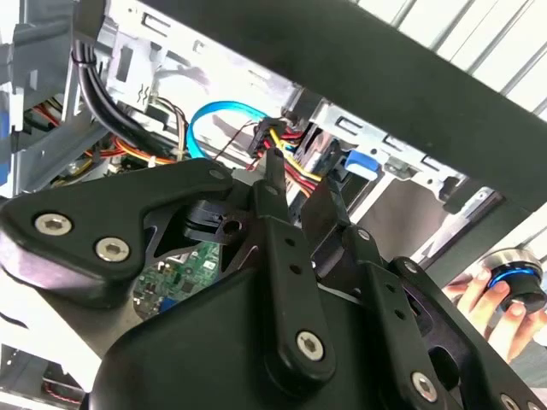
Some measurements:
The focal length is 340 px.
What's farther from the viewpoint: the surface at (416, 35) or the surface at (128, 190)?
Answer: the surface at (416, 35)
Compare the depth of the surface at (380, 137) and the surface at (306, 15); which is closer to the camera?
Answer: the surface at (306, 15)
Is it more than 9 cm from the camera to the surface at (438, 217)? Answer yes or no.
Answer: yes
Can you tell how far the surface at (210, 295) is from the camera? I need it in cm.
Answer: 7.4 cm
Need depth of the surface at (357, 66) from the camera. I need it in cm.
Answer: 13.4 cm
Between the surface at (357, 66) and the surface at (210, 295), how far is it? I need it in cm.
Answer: 10.7 cm
